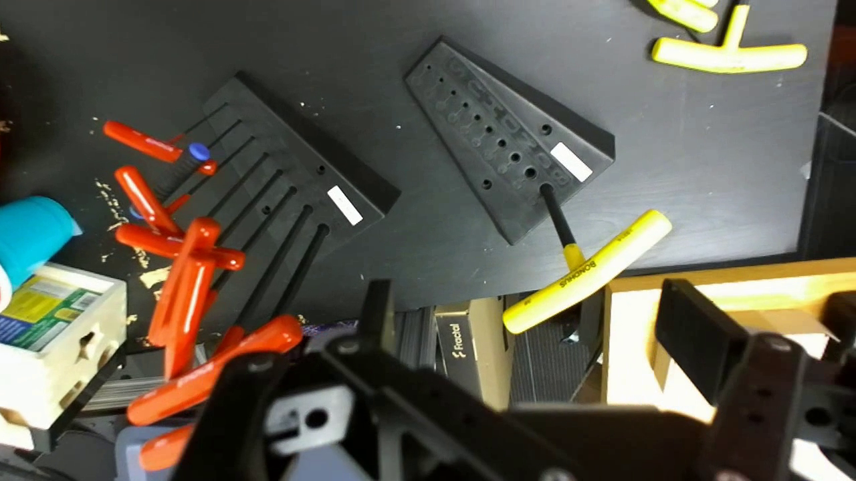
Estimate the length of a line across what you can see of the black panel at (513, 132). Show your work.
Physical span ≈ 19.4 cm
Edge pixels: (437, 40), (568, 199)
Span in pixels = √((568 − 437)² + (199 − 40)²) = 206 px
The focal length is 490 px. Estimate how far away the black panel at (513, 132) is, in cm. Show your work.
Depth = focal length × physical span / span in pixels = 490 × 19.4 / 206 = 46.1 cm
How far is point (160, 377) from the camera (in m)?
0.665
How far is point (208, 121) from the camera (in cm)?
49.4
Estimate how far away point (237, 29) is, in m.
0.455
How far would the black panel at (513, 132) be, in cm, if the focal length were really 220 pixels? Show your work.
Depth = focal length × physical span / span in pixels = 220 × 19.4 / 206 = 20.7 cm
